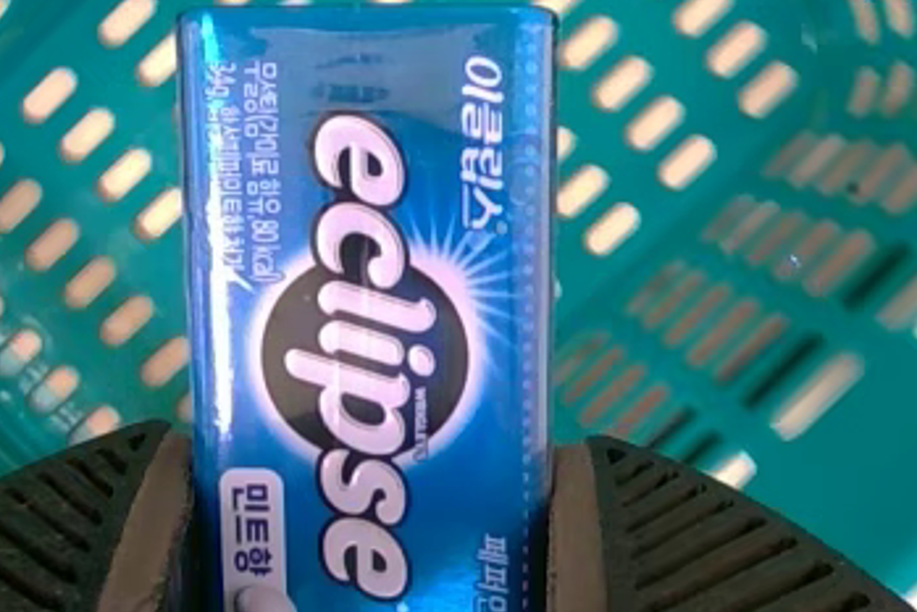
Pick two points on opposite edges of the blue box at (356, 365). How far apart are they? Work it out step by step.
Real span ≈ 3.8 cm
Edge pixels: (193, 365), (547, 365)
Apparent span = 547 - 193 = 354 px
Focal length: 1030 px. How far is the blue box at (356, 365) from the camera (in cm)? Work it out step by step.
Depth = focal length × real span / apparent span = 1030 × 3.8 / 354 = 11.1 cm
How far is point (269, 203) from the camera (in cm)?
10.6
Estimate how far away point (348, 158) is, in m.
0.105
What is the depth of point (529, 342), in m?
0.108
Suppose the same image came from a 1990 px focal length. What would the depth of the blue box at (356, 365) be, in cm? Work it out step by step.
Depth = focal length × real span / apparent span = 1990 × 3.8 / 354 = 21.4 cm
